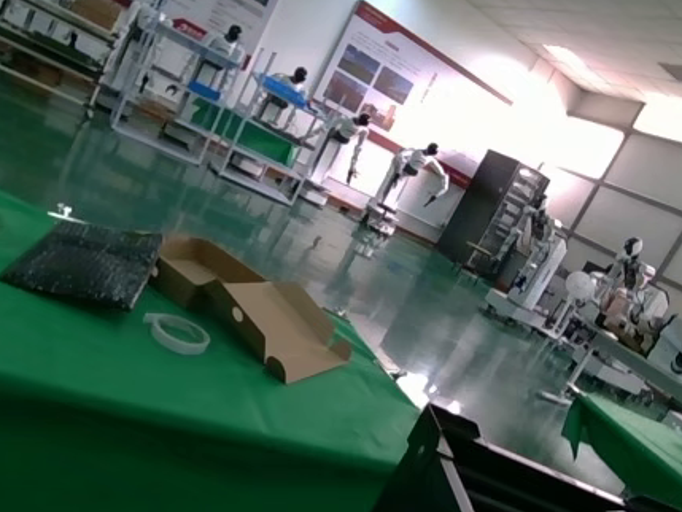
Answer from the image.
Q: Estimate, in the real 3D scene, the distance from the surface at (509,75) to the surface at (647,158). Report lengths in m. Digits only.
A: 2.330
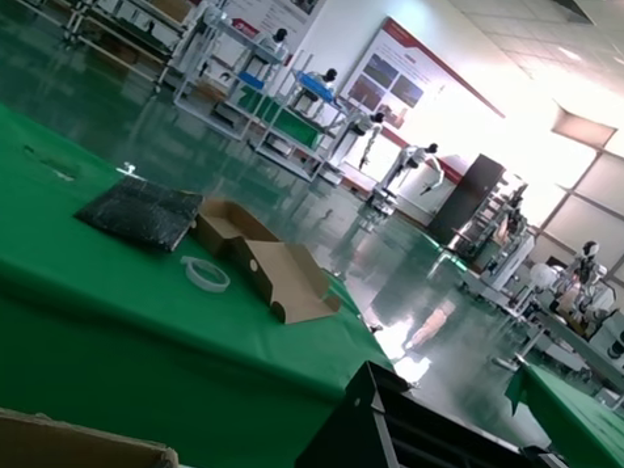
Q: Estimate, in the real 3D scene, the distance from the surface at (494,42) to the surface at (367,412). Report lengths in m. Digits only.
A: 9.522
